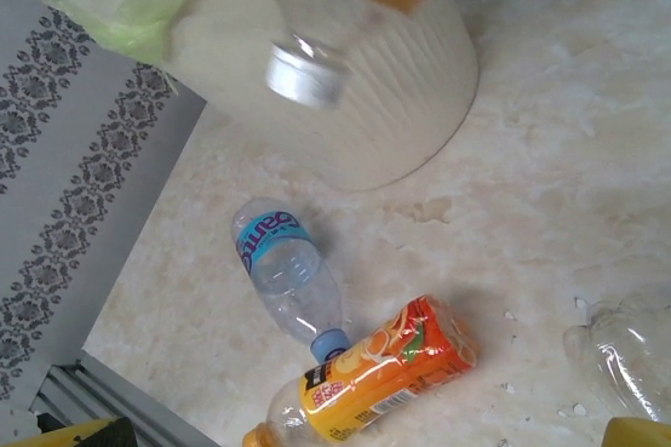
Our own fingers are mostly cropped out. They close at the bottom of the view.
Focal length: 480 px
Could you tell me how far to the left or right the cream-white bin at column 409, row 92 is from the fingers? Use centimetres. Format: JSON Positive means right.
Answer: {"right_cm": 3.8}
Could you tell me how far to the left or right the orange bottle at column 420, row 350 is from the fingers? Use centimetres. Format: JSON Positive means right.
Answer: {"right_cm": 3.7}
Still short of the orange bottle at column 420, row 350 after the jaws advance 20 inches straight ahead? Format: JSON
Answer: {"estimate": false}
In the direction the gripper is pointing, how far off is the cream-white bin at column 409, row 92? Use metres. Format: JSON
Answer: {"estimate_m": 0.352}
